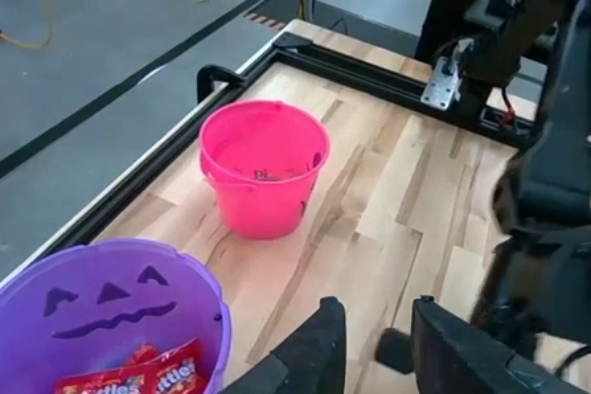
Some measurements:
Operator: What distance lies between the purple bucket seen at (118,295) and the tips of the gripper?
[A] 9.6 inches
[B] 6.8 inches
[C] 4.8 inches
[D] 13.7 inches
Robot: [D]
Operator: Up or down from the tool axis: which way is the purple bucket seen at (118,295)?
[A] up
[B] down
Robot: [B]
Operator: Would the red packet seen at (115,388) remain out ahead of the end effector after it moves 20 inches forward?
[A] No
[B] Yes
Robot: [A]
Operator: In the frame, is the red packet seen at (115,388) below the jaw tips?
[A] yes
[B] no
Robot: [A]
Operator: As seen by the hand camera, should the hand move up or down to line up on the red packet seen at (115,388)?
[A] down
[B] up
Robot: [A]
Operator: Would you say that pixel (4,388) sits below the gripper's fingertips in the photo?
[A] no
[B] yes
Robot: [B]
